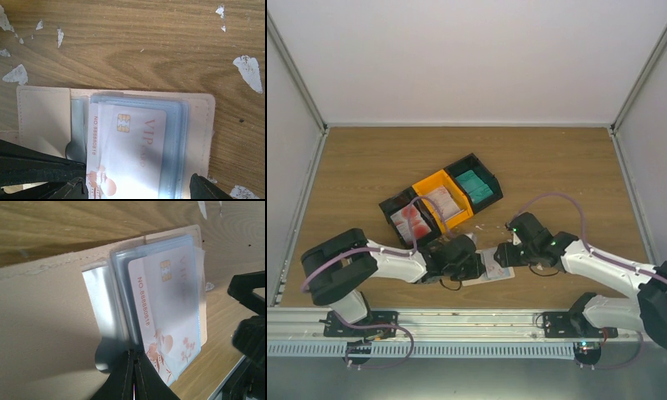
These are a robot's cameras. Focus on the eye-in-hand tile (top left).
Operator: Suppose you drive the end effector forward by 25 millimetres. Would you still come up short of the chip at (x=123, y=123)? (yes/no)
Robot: yes
